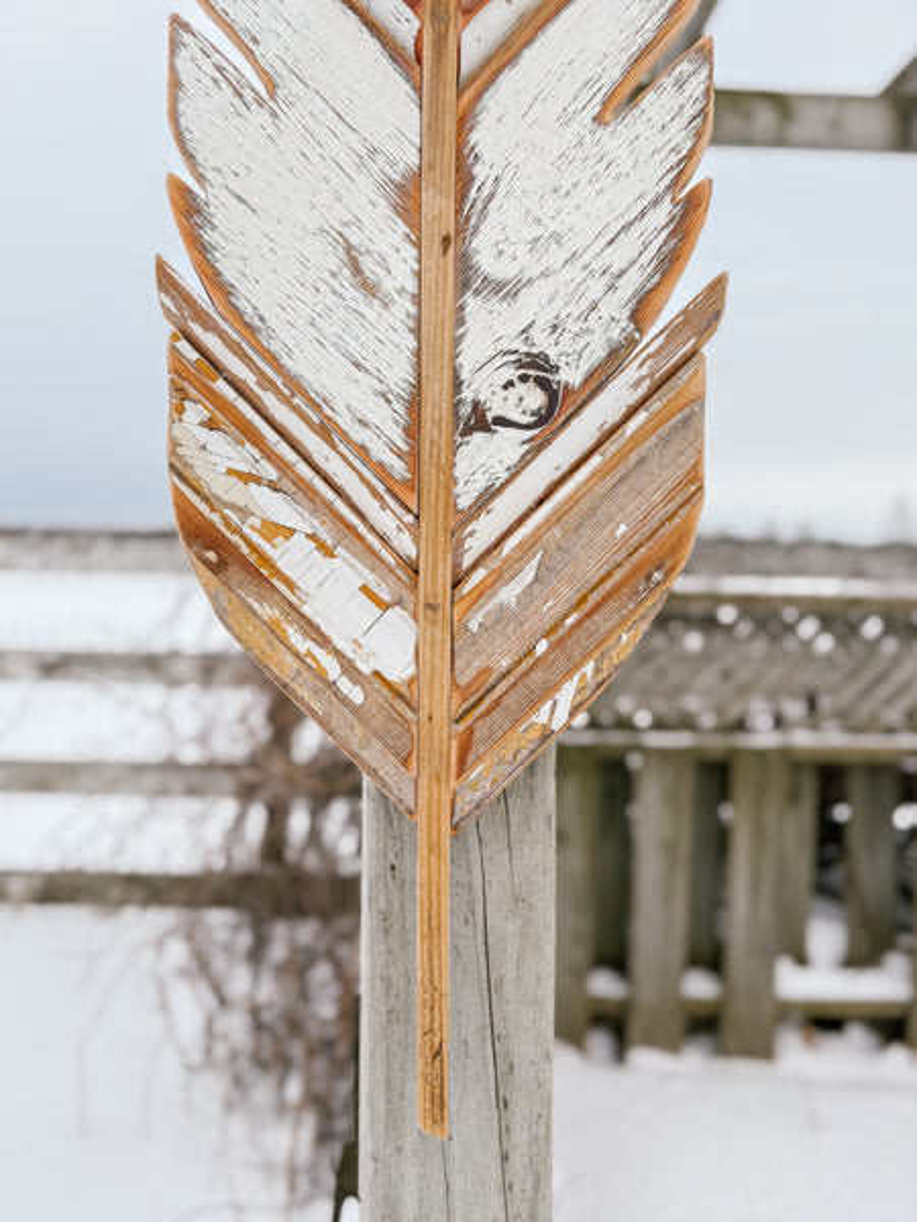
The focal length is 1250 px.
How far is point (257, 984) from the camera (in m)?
1.615
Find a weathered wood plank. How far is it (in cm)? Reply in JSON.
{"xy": [577, 540], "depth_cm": 59.9}
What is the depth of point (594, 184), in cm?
56.4
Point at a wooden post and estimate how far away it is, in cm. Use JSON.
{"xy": [479, 1015], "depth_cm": 64.7}
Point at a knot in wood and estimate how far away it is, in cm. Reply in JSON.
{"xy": [520, 390], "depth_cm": 58.0}
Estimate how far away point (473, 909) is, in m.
0.644
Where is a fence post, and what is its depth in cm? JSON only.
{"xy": [754, 903], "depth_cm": 181.0}
